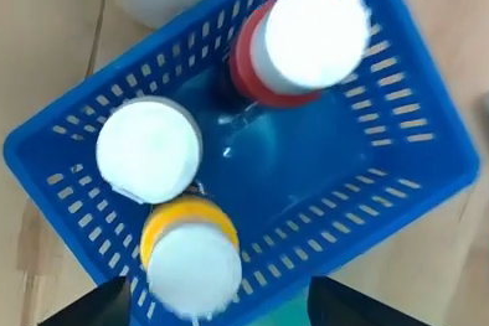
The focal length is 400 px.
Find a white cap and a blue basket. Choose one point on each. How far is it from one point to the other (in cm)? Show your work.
White cap: at (150, 135), depth ≈ 10.4 cm
Blue basket: at (322, 175), depth ≈ 20.9 cm
Gap across the image ≈ 8.0 cm
Depth gap = 20.9 − 10.4 = 10.5 cm
Distance = √(gap across the image² + depth gap²) = √(8.0² + 10.5²) = 13.2 cm
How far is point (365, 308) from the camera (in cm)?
8.4
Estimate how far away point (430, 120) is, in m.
0.16
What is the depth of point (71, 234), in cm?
15.4
